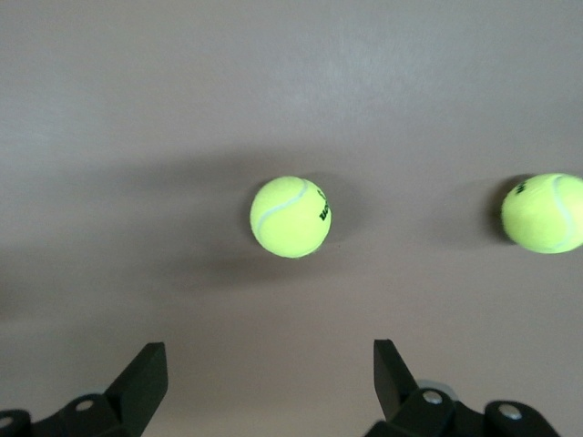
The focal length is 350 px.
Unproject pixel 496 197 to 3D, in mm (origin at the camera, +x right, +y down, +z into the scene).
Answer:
(182, -21, 314)

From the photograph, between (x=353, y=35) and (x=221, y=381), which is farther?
(x=221, y=381)

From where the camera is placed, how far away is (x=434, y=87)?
0.952 feet

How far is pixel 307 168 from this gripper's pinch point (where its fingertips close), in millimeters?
180

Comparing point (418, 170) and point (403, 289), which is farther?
point (403, 289)

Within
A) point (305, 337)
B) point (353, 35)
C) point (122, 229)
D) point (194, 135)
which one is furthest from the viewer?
point (305, 337)

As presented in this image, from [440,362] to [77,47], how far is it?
441 mm

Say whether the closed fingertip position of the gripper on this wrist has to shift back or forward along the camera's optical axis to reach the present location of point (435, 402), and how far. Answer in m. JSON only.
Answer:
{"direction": "back", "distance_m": 0.063}

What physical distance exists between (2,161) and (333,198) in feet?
0.969

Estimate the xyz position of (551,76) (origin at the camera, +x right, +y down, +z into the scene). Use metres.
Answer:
(0.212, -0.118, 0.287)

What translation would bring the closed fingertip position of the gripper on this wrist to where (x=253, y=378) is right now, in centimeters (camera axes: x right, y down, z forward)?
(-3.1, 10.6, 20.3)

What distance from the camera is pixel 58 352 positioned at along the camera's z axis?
359 mm

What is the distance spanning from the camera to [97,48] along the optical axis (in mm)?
284

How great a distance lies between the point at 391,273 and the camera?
334mm

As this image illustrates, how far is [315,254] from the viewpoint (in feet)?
1.082

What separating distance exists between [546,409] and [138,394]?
43.4 centimetres

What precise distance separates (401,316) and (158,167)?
267mm

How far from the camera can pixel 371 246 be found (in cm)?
32.7

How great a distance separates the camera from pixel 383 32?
0.917 ft

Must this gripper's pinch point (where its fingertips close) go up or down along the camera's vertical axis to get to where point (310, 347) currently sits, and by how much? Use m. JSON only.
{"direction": "down", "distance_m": 0.069}

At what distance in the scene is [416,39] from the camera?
0.920ft

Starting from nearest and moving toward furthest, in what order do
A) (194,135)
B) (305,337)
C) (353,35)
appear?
(353,35)
(194,135)
(305,337)

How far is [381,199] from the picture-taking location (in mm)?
316

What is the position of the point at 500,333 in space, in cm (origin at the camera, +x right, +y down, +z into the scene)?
(20.7, 11.4, 35.0)

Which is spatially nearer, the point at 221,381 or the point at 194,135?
the point at 194,135

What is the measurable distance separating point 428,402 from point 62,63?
1.138 ft

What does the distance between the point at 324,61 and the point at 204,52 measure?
0.321 ft
